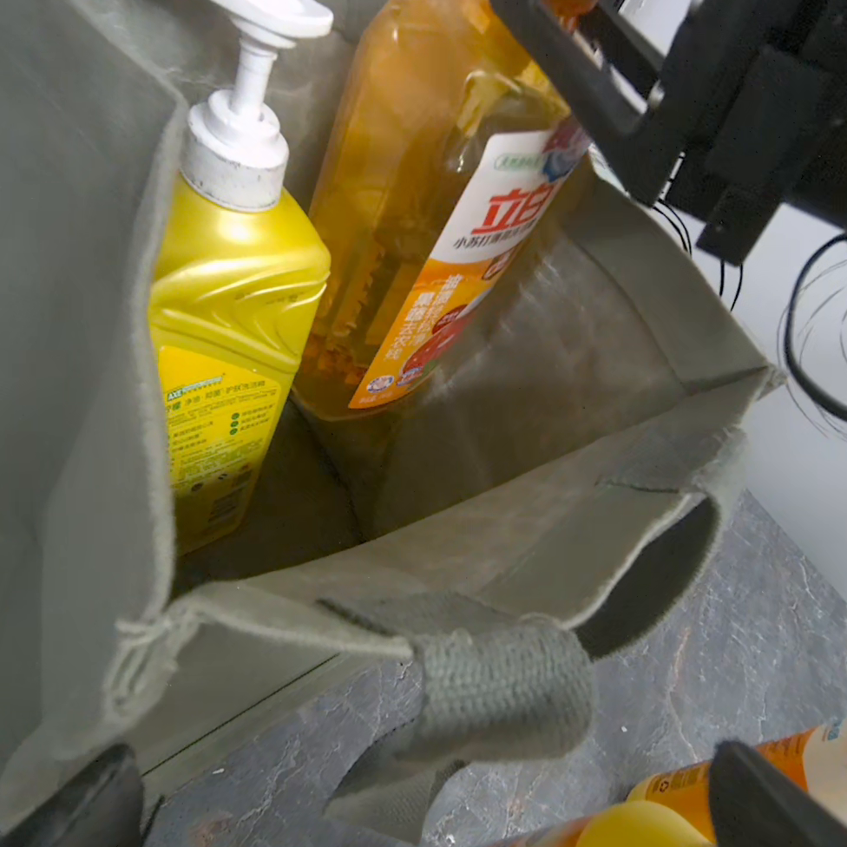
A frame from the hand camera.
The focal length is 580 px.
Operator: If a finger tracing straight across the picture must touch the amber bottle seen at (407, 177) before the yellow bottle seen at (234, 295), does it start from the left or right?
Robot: right
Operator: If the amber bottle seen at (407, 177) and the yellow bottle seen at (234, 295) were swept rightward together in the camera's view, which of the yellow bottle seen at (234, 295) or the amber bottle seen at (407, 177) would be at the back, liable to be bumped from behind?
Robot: the yellow bottle
